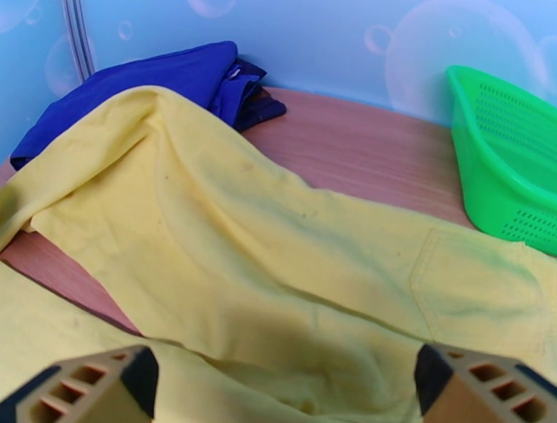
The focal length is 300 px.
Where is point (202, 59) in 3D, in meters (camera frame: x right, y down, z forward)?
(-0.101, -0.200, 0.350)

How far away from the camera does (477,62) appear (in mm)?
318

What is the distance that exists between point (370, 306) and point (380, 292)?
1.5cm

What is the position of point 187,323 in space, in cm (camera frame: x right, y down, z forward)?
(-6.5, 7.9, 19.6)

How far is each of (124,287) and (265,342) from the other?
0.12 metres

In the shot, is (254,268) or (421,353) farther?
(254,268)

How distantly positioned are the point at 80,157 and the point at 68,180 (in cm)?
2.7

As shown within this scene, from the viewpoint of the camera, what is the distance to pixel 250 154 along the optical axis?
0.27m

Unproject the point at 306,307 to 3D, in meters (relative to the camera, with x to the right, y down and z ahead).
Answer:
(0.018, 0.065, 0.197)

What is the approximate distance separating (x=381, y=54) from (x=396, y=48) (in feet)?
0.09

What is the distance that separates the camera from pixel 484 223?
9.37 inches

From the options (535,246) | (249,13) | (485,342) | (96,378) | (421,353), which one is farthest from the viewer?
(249,13)

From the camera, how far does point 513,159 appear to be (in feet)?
1.07

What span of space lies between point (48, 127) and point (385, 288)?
455 millimetres

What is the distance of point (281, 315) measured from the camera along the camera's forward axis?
0.19 m

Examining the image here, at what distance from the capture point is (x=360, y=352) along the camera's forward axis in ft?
0.57

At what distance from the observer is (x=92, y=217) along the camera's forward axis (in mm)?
253

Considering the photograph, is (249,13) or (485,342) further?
(249,13)

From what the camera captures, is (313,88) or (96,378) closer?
(96,378)

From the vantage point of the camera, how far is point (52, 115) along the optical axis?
0.33 meters

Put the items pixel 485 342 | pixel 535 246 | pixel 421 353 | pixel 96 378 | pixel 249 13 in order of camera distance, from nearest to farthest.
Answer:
pixel 96 378
pixel 421 353
pixel 485 342
pixel 535 246
pixel 249 13

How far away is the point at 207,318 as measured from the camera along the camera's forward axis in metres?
0.20

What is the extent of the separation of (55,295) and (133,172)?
14.3 centimetres
